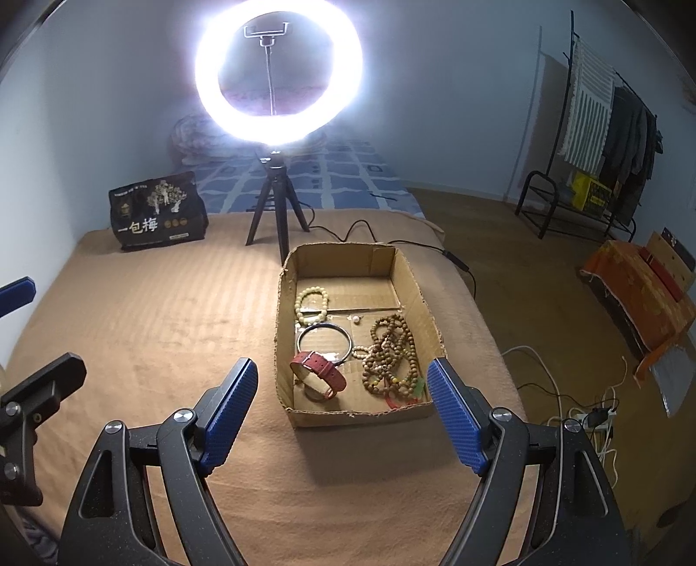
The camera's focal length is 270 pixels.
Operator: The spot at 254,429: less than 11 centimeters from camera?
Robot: No
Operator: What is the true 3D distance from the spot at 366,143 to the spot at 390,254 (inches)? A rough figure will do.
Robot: Around 48 inches
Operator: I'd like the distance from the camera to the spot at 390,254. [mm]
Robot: Around 416 millimeters
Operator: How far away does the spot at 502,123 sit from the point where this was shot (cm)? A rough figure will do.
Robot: Around 134 centimeters
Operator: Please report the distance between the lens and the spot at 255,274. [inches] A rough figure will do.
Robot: Around 17 inches
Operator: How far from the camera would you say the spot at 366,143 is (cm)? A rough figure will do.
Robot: Around 136 centimeters
